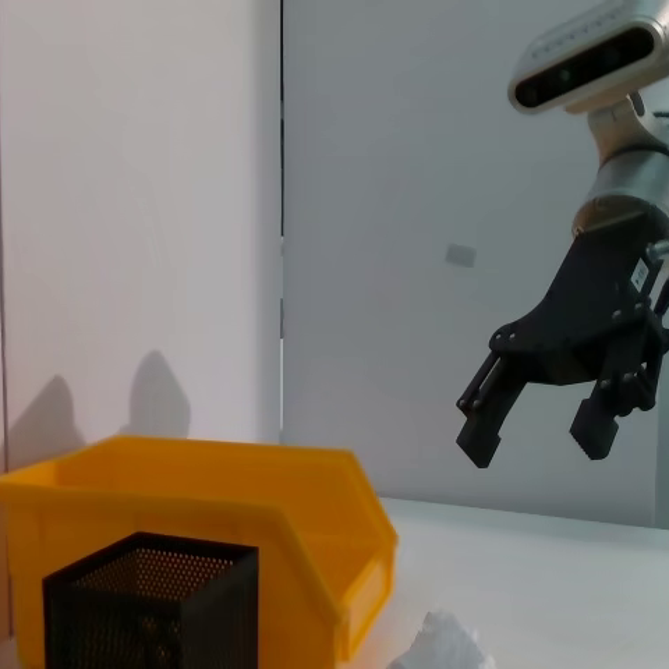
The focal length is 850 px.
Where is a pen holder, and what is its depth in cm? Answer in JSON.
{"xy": [154, 601], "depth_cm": 36.4}
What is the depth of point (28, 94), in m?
0.573
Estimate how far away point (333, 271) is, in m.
0.937
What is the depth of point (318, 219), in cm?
93.7
